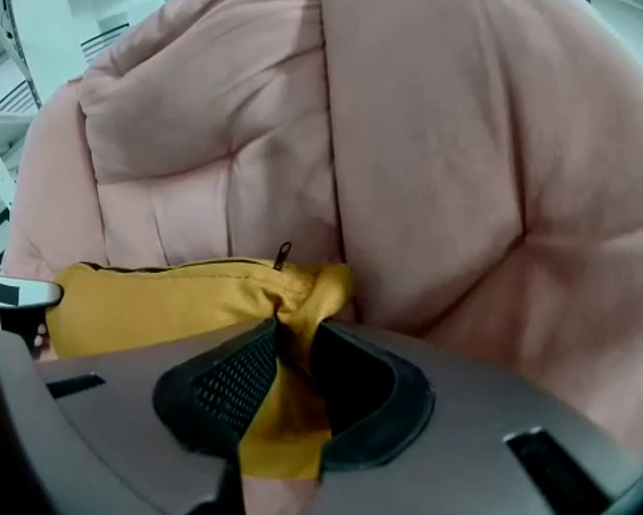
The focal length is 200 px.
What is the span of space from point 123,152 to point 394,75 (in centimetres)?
28.2

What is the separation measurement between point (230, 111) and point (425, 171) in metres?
0.163

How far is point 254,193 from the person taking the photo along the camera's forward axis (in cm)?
15.7

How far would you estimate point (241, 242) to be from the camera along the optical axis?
6.78 inches

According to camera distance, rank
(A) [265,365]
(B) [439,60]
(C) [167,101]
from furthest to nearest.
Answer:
(C) [167,101], (A) [265,365], (B) [439,60]

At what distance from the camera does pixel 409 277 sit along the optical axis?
0.103 metres

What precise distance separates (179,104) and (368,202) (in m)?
0.192

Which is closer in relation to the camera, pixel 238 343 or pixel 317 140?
pixel 238 343

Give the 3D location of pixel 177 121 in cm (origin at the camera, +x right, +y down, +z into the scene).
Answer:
(-13.6, -12.7, 13.4)

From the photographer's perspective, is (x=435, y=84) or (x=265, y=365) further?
(x=265, y=365)

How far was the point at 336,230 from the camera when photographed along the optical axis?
6.00 inches

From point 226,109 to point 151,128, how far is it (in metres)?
0.092

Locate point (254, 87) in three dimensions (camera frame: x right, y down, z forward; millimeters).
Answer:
(-53, -142, 125)

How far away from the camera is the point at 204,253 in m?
0.187

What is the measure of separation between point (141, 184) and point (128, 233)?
65 millimetres

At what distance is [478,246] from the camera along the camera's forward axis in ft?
0.234

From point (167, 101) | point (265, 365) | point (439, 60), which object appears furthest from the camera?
point (167, 101)

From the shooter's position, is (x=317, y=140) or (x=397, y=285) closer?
(x=397, y=285)

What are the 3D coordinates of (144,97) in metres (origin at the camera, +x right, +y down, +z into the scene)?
(-0.174, -0.154, 0.113)

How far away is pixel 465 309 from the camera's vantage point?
82 mm

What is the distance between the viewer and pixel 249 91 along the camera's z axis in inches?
4.96

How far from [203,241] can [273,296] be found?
0.124 meters

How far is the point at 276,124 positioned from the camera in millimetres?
141
